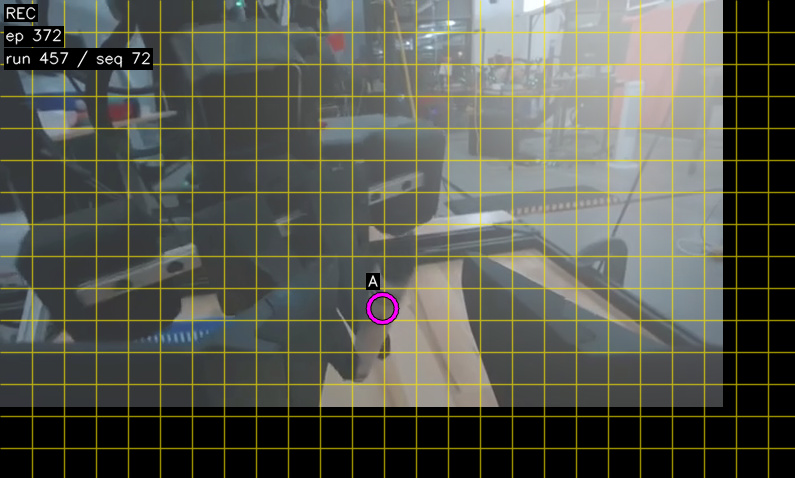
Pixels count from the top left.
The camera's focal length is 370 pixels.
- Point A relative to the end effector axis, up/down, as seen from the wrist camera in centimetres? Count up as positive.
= -2.6
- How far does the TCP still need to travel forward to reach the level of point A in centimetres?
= 1.6
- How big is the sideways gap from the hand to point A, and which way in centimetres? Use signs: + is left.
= 0.4
